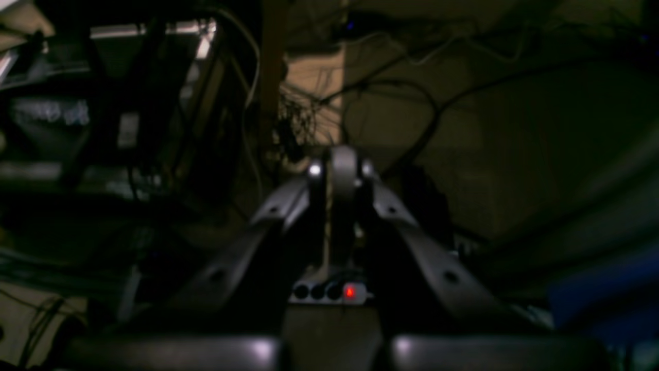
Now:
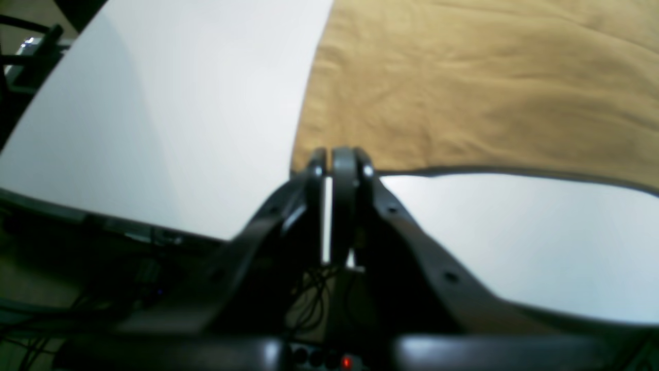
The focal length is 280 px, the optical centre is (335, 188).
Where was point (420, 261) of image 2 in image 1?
on the gripper
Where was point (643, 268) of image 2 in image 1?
out of view
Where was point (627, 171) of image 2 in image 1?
out of view
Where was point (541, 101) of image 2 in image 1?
out of view
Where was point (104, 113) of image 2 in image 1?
out of view
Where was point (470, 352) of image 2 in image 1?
on the gripper
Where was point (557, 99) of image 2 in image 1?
out of view
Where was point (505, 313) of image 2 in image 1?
on the gripper
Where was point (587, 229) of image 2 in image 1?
out of view
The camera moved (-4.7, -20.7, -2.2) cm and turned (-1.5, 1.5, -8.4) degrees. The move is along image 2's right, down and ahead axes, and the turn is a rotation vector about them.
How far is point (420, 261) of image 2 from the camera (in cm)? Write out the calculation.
In image 1: it moves with the camera, so can't triangulate
Estimated depth ≈ 6.5 cm
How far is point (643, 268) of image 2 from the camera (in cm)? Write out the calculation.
In image 1: out of view, so can't triangulate
Estimated depth ≈ 17.2 cm
